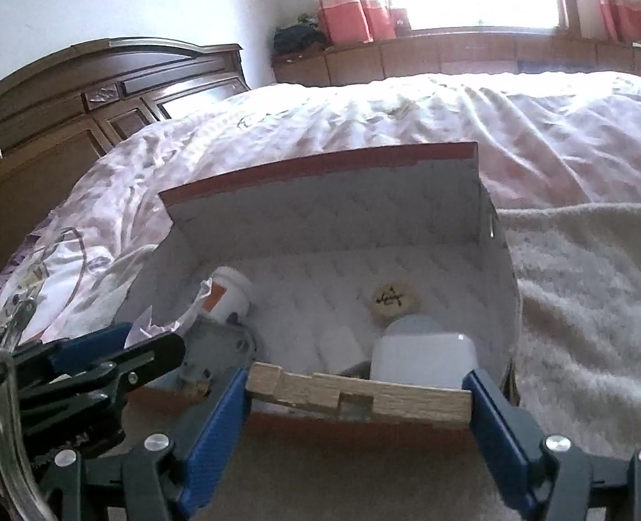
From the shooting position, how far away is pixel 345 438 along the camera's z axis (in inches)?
6.02

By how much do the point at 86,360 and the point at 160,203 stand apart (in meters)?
0.490

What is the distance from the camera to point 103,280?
1.348 ft

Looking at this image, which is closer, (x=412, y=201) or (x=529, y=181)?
(x=412, y=201)

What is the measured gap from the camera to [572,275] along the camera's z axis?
0.200 metres

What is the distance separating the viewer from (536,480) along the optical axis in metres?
0.055

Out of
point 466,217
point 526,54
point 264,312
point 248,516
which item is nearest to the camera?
point 248,516

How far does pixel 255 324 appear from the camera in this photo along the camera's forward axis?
0.847 ft

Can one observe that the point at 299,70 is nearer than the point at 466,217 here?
No

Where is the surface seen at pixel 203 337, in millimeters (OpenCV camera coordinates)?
(-82, 52, 227)

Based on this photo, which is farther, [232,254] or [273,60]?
[273,60]

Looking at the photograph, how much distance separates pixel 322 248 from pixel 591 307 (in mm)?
221

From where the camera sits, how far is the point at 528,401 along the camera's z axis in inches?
5.99

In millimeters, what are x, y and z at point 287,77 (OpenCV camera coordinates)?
(-268, -1339, 2270)

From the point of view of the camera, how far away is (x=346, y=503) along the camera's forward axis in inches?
5.71

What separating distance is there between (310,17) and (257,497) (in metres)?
2.938

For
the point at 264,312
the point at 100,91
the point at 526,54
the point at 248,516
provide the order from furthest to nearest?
the point at 526,54, the point at 100,91, the point at 264,312, the point at 248,516

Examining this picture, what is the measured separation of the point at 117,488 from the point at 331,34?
265.6cm

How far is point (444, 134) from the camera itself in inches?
15.75

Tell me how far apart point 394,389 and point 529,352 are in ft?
0.409

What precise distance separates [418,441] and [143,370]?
13.3 cm

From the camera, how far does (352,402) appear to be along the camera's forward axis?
10.6 centimetres

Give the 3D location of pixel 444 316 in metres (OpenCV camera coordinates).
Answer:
(0.081, 0.036, 0.212)
